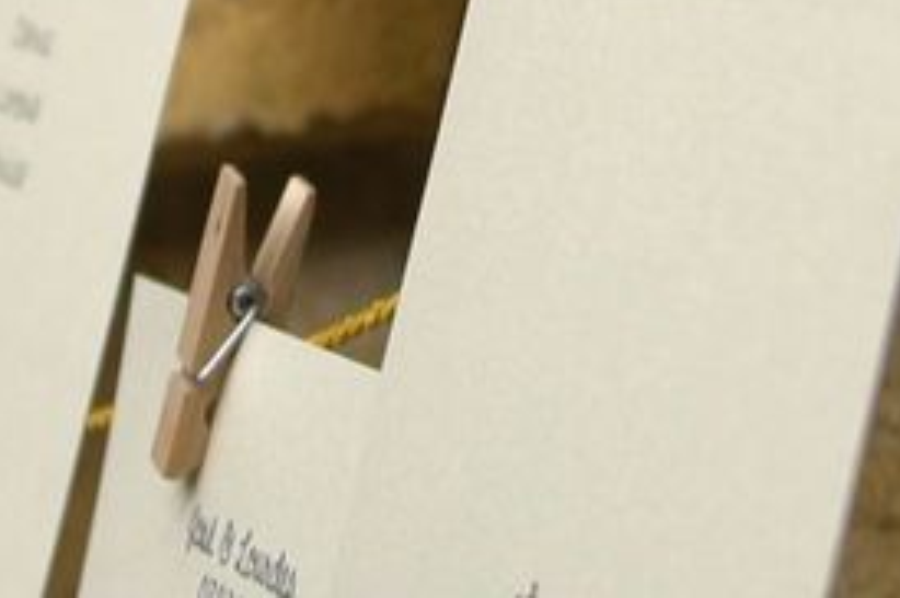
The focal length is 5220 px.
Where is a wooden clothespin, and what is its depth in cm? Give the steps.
Location: (228, 310)
Opposite edges: (162, 474), (290, 179)
Span in the image = √((290 − 162)² + (474 − 179)²) = 322 px
Real span ≈ 3.8 cm
Distance = focal length × real span / span in the image = 5220 × 3.8 / 322 = 61.6 cm
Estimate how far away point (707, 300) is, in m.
0.513
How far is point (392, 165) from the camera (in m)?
0.706
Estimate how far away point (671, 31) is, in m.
0.527
